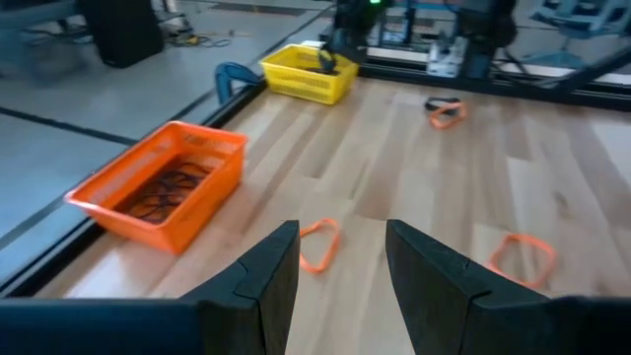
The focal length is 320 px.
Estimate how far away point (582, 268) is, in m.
0.295
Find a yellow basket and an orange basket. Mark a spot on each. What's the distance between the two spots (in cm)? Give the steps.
Yellow basket: pixel (294, 82), depth ≈ 54.6 cm
Orange basket: pixel (200, 146), depth ≈ 39.3 cm
Gap across the image ≈ 16.3 cm
Depth gap = 54.6 − 39.3 = 15.3 cm
Distance = √(gap across the image² + depth gap²) = √(16.3² + 15.3²) = 22.4 cm
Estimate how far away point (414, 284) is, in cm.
8.3
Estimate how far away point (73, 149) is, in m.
1.974
